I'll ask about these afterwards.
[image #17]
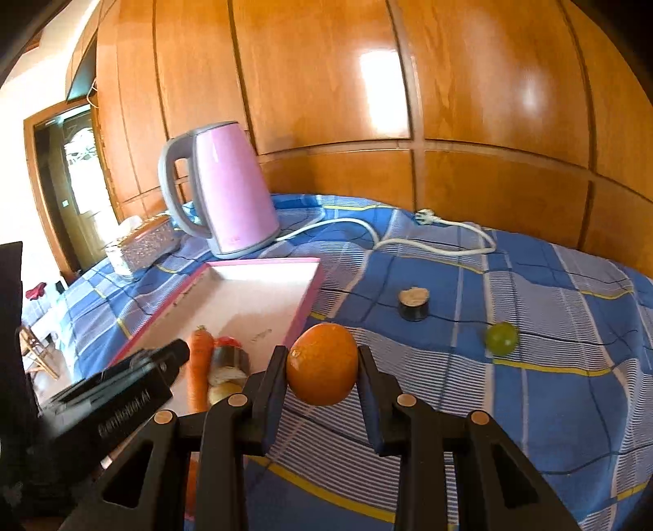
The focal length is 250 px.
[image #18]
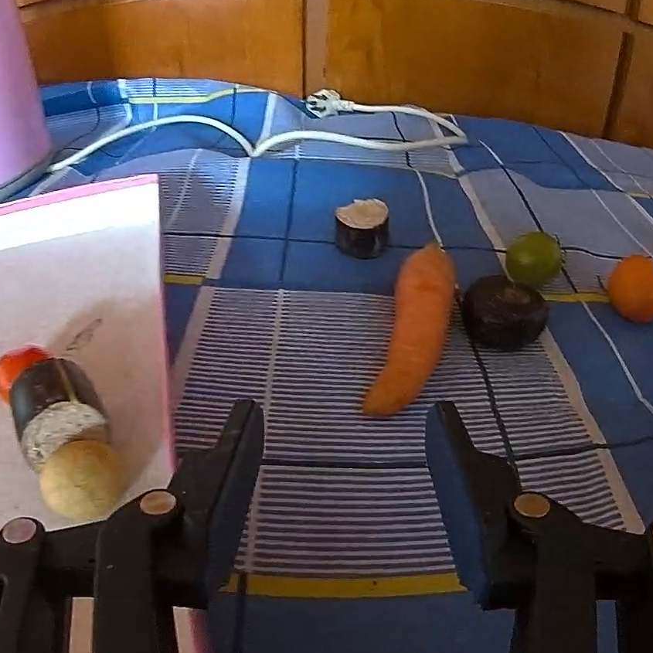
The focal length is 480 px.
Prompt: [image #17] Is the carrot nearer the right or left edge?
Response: left

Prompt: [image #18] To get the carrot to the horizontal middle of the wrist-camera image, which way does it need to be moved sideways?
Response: left

